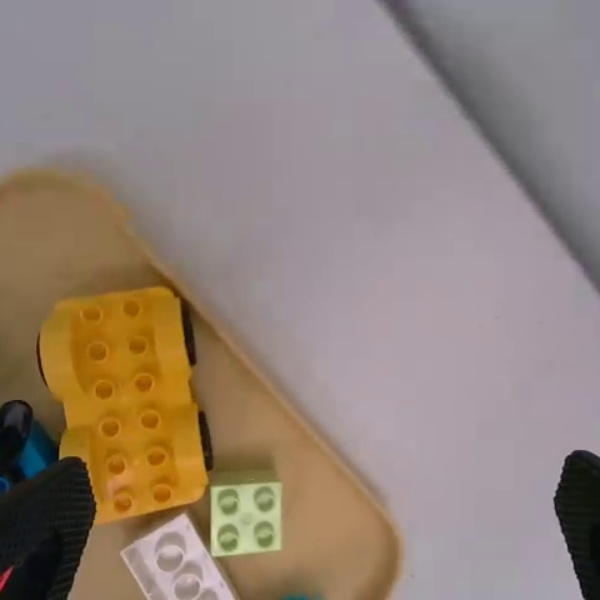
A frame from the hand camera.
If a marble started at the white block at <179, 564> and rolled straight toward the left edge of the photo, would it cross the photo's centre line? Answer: no
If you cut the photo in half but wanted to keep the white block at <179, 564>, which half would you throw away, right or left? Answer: right
